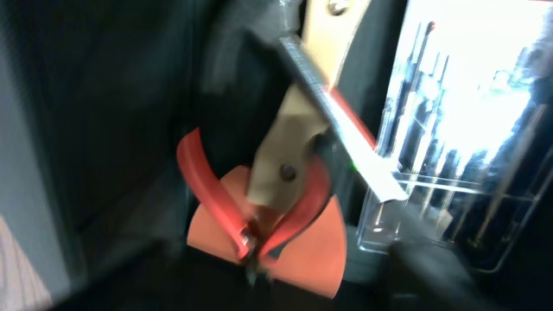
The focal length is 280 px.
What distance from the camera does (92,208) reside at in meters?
0.097

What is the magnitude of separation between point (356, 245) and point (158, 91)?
13.7 cm

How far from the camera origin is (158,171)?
0.427ft

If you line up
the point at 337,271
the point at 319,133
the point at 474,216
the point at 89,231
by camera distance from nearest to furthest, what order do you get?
the point at 89,231 → the point at 319,133 → the point at 474,216 → the point at 337,271

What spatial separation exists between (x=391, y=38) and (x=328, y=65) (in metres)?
0.032

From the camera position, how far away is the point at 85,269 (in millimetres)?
101

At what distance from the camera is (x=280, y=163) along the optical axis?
0.453 ft

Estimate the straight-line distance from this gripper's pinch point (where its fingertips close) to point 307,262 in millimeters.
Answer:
81

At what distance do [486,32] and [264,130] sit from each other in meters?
0.104

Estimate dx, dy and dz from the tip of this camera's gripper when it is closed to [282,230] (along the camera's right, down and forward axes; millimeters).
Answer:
(3, 4, 48)

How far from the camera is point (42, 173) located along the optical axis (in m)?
0.079

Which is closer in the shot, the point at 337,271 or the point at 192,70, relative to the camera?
the point at 192,70

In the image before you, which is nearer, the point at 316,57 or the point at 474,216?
the point at 316,57

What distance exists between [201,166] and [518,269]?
0.165m

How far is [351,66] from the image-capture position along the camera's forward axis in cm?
12.7

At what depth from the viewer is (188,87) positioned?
0.138 meters

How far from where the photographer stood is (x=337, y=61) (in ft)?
0.368

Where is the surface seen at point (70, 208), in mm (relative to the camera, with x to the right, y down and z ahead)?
(-66, 17, 88)

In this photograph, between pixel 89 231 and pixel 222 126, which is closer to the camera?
pixel 89 231

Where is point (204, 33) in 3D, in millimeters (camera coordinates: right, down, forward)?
(-34, -56, 129)

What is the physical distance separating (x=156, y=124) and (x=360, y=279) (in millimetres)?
153

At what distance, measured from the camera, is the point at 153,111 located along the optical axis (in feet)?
0.383

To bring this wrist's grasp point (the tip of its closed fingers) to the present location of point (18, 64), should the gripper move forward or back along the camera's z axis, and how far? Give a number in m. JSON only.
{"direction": "back", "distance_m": 0.028}

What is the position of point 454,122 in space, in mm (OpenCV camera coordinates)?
(81, -15, 127)

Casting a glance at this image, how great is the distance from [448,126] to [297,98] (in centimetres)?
7.2

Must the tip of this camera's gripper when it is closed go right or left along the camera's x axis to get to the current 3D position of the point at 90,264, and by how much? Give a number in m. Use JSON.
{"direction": "left", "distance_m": 0.068}

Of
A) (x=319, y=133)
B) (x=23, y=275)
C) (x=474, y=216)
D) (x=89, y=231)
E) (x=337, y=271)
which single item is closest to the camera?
(x=89, y=231)
